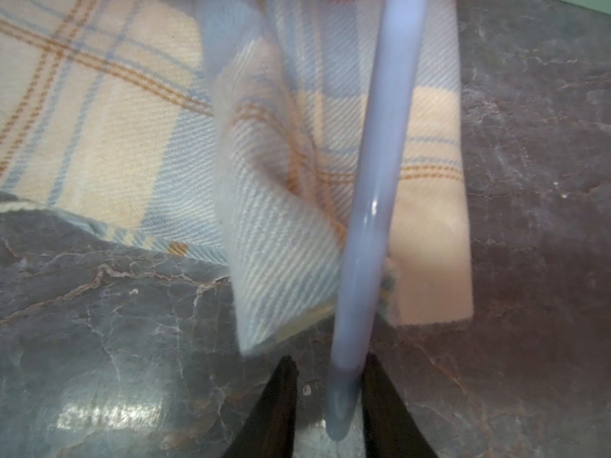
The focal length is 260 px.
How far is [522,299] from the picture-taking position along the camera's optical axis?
164 mm

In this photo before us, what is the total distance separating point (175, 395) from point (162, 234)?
7.4 cm

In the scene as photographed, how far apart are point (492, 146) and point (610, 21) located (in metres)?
0.220

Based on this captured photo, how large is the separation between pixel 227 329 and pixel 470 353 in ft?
0.478

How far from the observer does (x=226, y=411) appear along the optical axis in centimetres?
13.3

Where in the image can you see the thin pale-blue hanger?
(379, 178)

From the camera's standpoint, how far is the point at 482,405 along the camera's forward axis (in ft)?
0.486

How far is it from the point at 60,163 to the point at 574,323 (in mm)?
317

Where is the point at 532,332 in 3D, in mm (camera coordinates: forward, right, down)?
(161, 152, 64)

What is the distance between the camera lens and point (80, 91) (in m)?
0.130

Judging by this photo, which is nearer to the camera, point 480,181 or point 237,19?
point 237,19

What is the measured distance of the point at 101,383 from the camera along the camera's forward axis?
5.12 inches

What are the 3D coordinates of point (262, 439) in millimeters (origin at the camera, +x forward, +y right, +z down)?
(62, -10, 46)

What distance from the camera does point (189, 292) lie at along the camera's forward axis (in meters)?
0.141

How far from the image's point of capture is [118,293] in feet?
0.451

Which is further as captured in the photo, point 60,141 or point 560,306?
point 560,306

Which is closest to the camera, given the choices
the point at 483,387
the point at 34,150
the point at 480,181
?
the point at 34,150

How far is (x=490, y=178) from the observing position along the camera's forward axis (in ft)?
0.588
